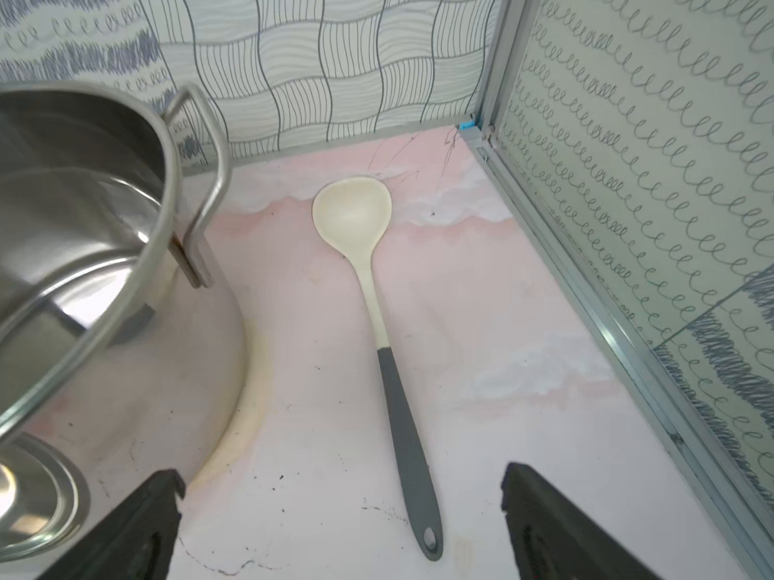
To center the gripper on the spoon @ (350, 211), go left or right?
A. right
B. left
A
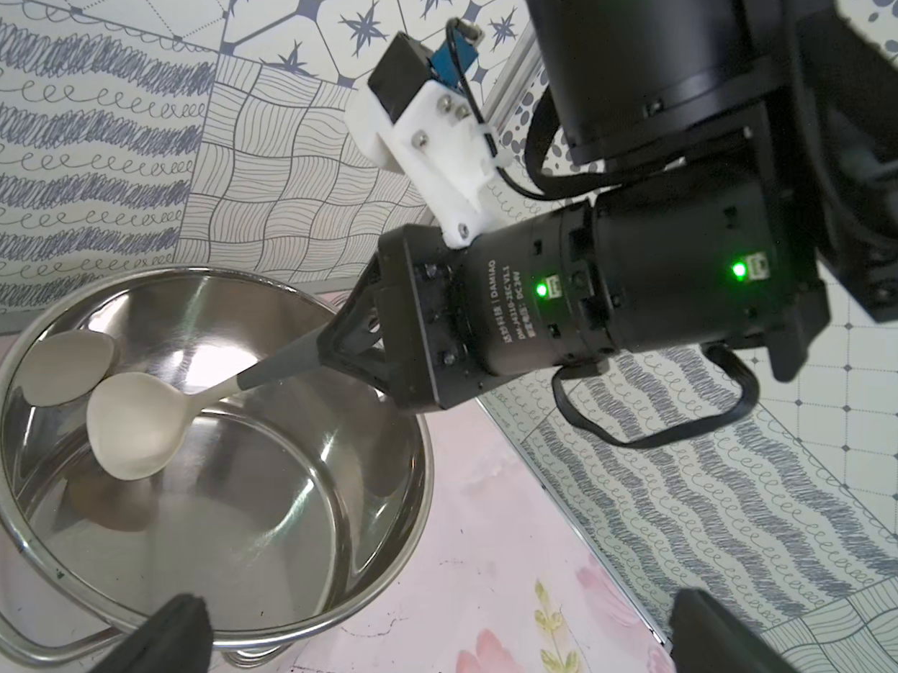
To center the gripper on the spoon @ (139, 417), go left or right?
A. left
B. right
A
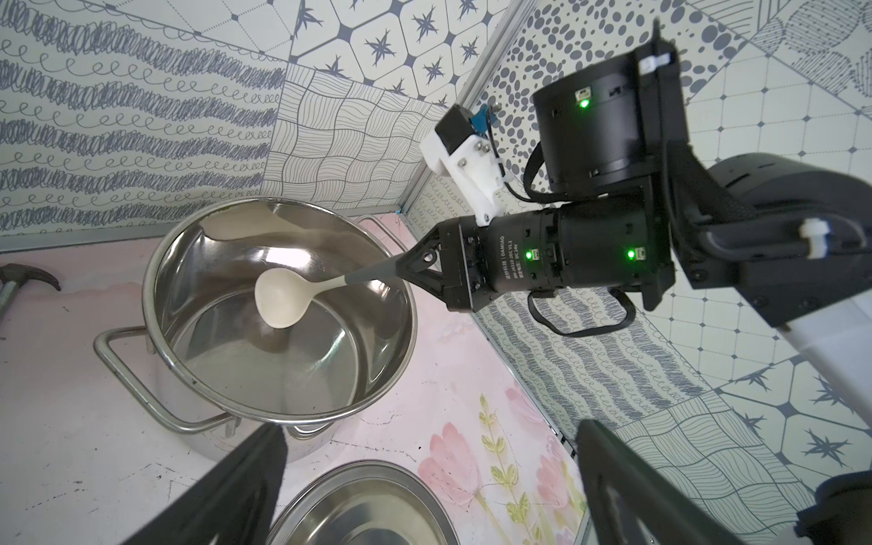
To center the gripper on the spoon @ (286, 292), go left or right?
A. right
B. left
B
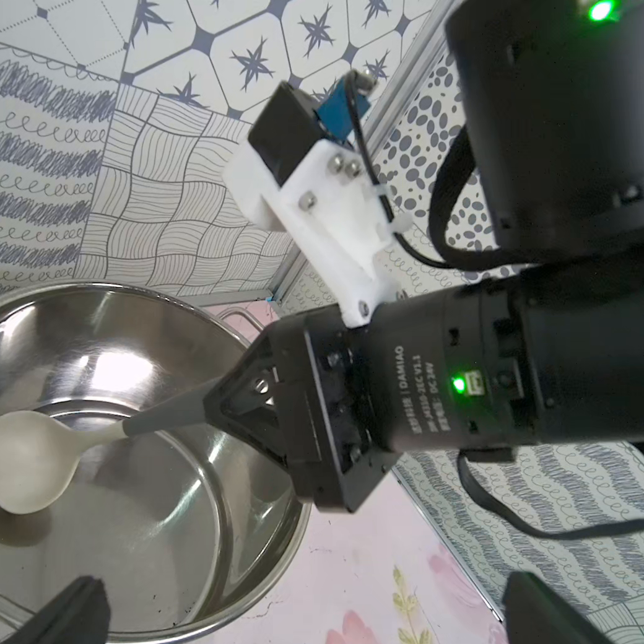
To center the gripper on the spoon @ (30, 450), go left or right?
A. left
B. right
A
